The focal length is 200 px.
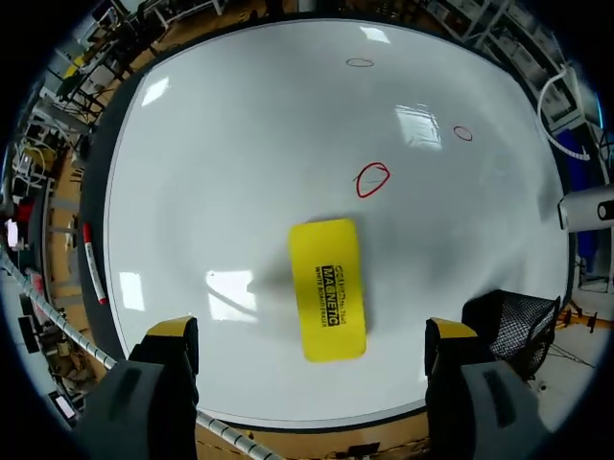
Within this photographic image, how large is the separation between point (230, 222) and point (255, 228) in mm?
25

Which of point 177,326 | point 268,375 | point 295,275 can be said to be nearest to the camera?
point 177,326

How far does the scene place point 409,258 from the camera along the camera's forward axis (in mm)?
165

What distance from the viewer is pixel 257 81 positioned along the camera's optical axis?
18.1 centimetres

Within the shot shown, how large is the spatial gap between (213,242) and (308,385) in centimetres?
16.6

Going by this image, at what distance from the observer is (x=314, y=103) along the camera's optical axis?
0.177m

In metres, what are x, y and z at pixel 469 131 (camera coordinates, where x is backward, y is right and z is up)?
(-0.172, 0.200, 0.131)

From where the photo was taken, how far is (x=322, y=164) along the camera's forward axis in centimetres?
17.2

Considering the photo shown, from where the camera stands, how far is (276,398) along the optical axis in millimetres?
158

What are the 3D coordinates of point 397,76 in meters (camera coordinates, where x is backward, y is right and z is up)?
(-0.179, 0.108, 0.200)

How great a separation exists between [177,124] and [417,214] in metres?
0.287

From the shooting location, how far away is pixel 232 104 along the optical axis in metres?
0.180

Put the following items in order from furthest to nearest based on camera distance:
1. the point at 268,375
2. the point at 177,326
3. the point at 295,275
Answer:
the point at 268,375 → the point at 295,275 → the point at 177,326

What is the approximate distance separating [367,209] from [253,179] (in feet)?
0.342

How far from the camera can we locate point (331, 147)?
6.82 inches

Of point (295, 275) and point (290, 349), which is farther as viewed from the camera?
point (290, 349)

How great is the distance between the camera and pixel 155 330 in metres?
0.062

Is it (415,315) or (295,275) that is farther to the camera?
(415,315)

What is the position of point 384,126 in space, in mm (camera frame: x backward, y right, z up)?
(-174, 73, 109)

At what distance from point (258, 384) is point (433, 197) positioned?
25.6cm

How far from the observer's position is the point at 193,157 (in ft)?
0.577

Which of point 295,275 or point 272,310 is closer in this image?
point 295,275

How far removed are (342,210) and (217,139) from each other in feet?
0.482
